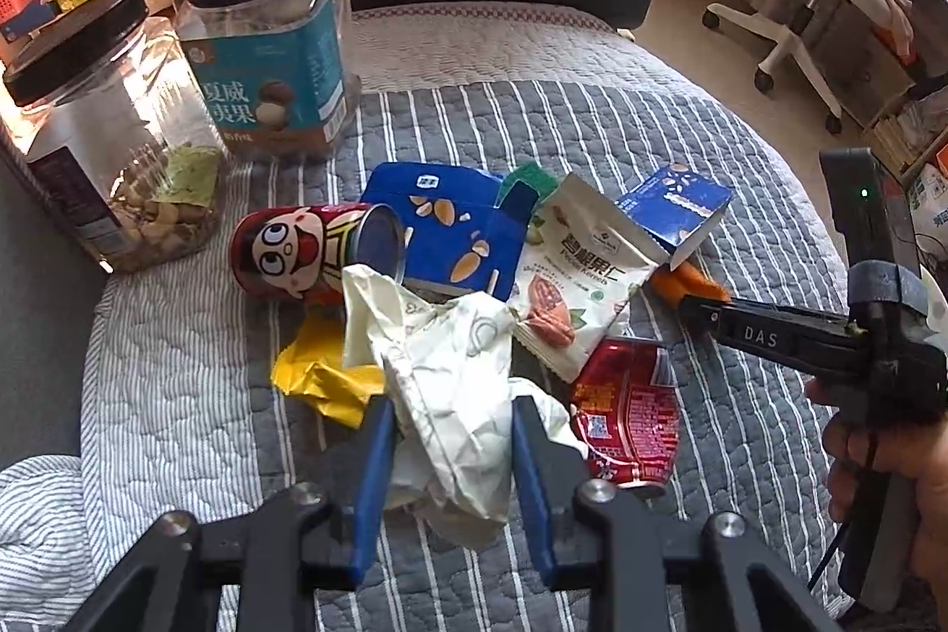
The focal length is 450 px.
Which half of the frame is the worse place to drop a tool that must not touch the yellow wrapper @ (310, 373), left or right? Left.
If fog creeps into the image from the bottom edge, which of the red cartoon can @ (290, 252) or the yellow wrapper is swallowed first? The yellow wrapper.
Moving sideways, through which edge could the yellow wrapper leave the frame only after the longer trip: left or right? Right.
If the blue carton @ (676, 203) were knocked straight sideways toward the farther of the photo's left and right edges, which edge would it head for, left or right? Left.
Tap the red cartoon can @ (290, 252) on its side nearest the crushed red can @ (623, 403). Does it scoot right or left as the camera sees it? Left.
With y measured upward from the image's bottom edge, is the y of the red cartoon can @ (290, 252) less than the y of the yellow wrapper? No.
